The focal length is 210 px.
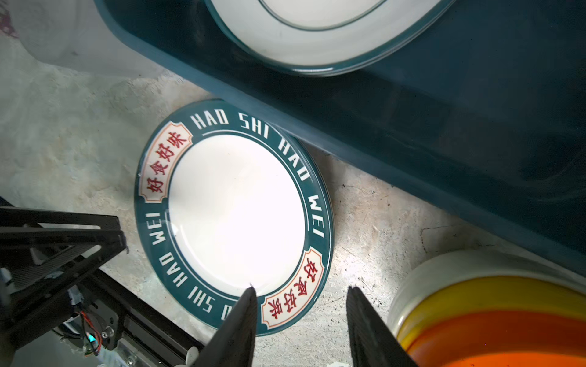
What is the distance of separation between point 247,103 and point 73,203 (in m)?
0.341

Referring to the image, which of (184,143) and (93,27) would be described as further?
(184,143)

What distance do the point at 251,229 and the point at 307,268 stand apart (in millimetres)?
61

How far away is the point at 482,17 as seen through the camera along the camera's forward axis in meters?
0.131

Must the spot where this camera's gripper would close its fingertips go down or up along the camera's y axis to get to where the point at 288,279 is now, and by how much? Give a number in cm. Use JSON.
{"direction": "down", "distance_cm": 3.3}

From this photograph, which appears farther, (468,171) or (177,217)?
(177,217)

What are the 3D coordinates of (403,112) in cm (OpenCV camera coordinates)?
(7.5, -4.7, 15.1)

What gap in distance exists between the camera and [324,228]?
15.6 cm

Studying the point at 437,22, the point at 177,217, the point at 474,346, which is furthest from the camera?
the point at 177,217

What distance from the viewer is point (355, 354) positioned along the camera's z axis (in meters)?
0.086

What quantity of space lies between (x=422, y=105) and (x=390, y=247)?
0.106m

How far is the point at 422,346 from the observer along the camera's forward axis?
0.093 meters

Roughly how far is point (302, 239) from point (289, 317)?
0.064 m

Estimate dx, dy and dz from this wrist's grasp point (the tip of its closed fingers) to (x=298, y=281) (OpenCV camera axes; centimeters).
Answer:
(-0.1, 3.1, 8.4)

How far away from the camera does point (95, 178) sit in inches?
10.37

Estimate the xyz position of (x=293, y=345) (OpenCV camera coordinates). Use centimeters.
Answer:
(-0.8, 16.1, 21.5)

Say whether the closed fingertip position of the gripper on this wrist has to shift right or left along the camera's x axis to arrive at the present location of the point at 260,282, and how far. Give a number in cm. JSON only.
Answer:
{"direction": "left", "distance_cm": 3.7}

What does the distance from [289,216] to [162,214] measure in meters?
0.142

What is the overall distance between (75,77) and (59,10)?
0.168m

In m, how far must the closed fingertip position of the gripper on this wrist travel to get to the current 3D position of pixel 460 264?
0.092

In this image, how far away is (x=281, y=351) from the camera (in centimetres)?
22.1

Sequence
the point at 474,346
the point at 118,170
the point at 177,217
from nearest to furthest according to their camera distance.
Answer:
the point at 474,346 < the point at 177,217 < the point at 118,170

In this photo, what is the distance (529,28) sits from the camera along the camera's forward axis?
125mm

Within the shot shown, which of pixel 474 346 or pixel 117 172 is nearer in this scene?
pixel 474 346

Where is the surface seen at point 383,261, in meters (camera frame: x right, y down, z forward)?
(0.070, 0.064, 0.175)

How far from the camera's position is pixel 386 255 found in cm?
17.4

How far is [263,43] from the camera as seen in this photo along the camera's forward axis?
14.1 centimetres
